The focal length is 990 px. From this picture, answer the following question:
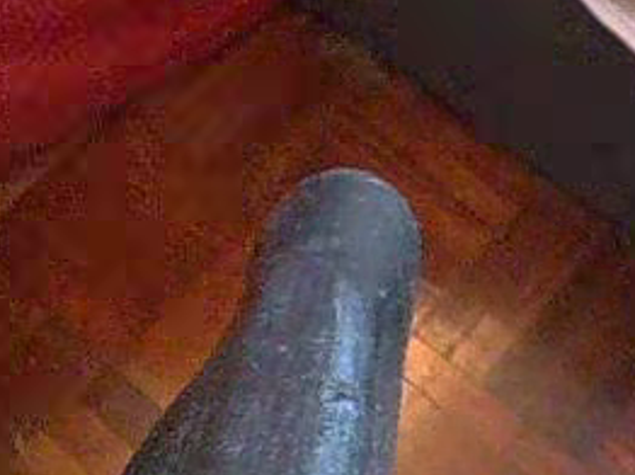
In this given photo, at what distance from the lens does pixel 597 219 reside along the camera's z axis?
1.845ft

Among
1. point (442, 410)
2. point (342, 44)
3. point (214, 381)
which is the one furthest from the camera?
point (342, 44)

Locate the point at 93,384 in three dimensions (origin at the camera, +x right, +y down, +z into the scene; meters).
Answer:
(-0.122, 0.080, 0.573)

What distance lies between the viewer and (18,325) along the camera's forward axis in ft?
1.941

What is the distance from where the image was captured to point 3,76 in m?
0.552

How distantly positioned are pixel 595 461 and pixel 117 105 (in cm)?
35.8

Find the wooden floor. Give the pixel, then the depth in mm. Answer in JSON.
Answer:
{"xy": [66, 282], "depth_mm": 596}

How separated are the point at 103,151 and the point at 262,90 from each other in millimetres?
103

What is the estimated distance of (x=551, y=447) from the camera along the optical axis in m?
0.522

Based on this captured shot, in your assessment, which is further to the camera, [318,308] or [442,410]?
[442,410]

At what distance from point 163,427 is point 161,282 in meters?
0.522

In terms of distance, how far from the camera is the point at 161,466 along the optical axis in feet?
0.216

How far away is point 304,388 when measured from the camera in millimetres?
67

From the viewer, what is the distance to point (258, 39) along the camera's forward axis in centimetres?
63.4

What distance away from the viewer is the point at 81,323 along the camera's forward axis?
58.6 cm

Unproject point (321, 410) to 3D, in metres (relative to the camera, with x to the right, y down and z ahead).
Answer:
(0.000, 0.011, 0.065)

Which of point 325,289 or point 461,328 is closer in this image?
point 325,289
